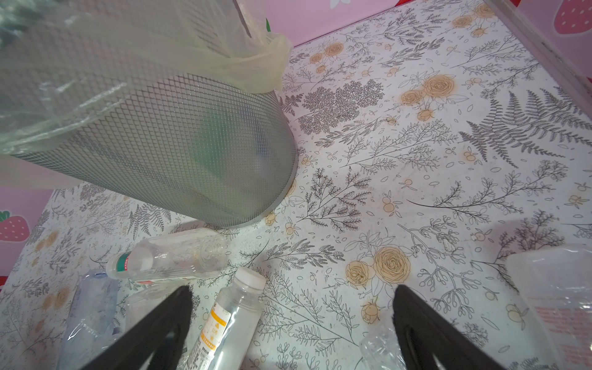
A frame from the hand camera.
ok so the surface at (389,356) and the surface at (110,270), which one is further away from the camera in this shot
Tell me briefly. The surface at (110,270), by depth.
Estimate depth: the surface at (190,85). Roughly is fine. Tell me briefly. Depth: 15 cm.
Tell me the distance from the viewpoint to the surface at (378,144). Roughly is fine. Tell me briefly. 32 cm.
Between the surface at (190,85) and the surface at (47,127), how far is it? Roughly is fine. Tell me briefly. Roughly 8 cm in a straight line.
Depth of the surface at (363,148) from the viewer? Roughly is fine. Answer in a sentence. Its depth is about 33 cm.
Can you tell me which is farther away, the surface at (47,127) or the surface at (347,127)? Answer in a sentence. The surface at (347,127), it's more distant.
